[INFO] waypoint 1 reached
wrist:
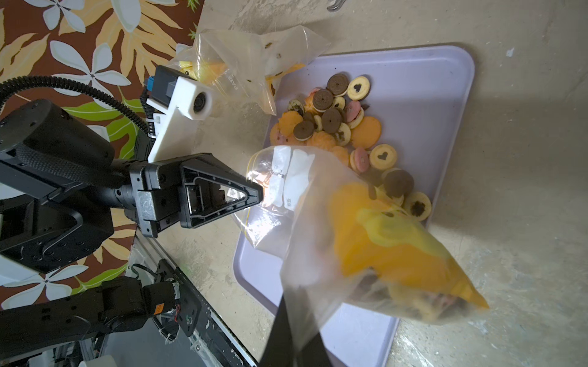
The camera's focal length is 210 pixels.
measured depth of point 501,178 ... 20.1cm
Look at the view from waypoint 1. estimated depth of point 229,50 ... 29.7cm
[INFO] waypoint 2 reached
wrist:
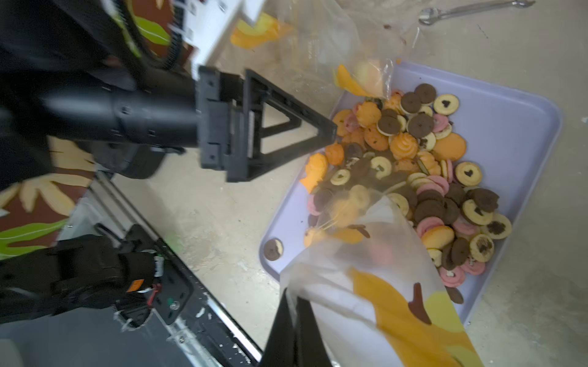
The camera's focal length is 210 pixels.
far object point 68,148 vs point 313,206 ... Point 68,148
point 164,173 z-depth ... 44.9cm
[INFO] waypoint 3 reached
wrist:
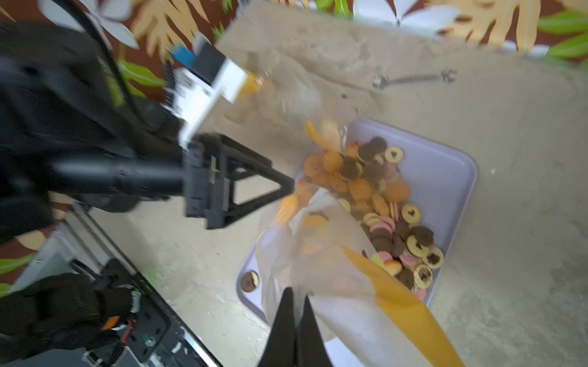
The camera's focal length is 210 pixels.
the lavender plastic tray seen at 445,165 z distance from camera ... 34.9cm
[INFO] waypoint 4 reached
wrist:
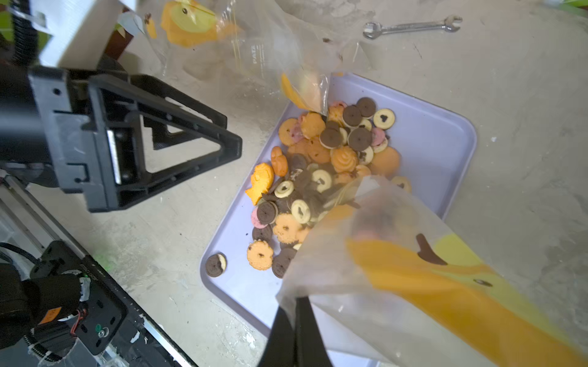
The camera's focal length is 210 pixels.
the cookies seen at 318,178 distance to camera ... 28.1cm
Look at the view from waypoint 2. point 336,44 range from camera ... 28.1cm
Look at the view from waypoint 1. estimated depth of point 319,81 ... 33.2cm
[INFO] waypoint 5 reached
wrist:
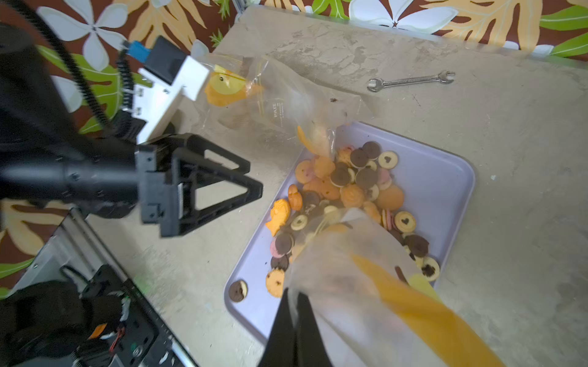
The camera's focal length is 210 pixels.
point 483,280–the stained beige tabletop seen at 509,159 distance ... 17.8cm
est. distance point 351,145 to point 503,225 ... 24.3cm
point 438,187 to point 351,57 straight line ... 31.4cm
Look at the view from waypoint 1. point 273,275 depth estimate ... 33.9cm
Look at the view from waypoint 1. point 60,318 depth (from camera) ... 32.3cm
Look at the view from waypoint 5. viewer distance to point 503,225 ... 29.1cm
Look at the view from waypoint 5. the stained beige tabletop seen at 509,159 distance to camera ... 31.6cm
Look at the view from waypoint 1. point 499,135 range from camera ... 20.5cm
